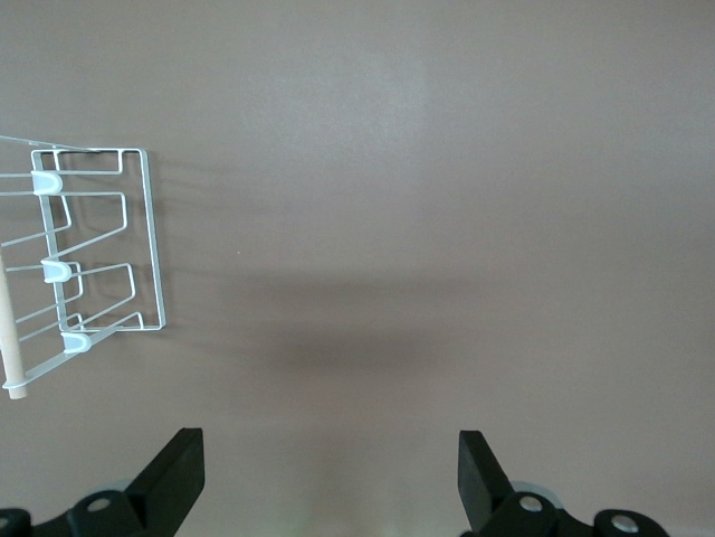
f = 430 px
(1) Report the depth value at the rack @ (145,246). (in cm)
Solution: 54.5 cm
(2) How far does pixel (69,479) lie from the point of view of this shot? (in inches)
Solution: 24.1 in
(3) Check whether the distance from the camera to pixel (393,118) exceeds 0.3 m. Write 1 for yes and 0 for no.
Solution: 1
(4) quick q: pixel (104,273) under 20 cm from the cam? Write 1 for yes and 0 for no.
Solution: 0
